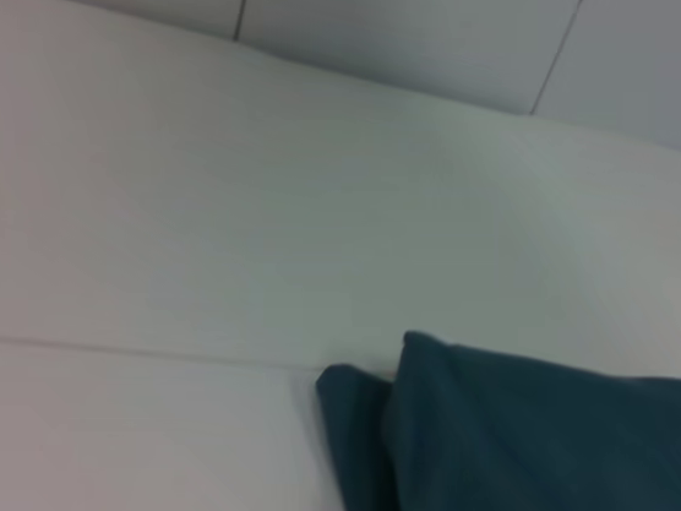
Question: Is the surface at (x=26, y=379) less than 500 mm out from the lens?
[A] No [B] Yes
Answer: B

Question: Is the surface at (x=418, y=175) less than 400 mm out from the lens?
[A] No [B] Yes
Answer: A

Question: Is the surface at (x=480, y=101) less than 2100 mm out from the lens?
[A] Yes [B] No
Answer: A

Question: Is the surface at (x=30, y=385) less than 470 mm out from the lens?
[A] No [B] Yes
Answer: B

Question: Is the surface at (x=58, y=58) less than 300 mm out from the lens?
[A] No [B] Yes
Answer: A

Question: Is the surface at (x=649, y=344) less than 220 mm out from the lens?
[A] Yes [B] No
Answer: B

